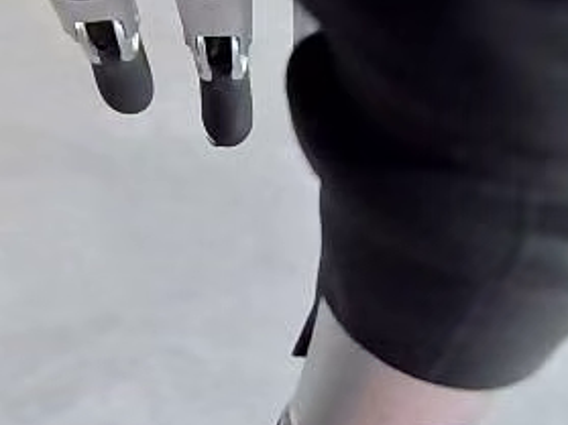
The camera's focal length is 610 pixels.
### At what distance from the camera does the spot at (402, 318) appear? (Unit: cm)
6.4 cm

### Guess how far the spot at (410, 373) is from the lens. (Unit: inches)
2.7 in

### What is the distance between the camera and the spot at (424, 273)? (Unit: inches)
2.4 in

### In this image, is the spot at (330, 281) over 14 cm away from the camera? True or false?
False

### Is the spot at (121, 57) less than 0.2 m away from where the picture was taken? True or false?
True

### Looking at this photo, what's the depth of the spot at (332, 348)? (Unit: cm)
7.5 cm

